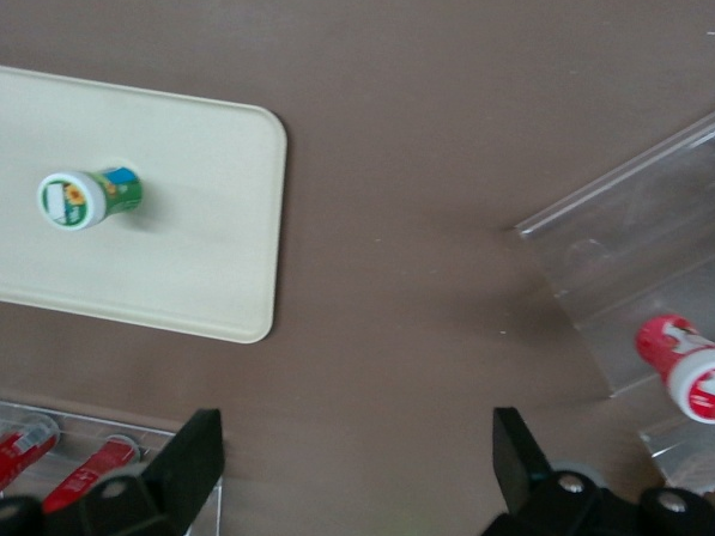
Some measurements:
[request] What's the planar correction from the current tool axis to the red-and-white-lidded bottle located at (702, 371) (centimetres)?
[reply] Move 23.5cm to the right and 5.4cm down.
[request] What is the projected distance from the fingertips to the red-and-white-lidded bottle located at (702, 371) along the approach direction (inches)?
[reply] Approximately 6.7in.
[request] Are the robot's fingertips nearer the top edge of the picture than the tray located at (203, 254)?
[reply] No.
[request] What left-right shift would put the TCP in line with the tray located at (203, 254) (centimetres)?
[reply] Probably 20.1cm to the left.
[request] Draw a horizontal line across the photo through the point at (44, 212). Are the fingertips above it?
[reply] No.
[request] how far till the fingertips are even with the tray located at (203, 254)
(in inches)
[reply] That'd be 14.4in.
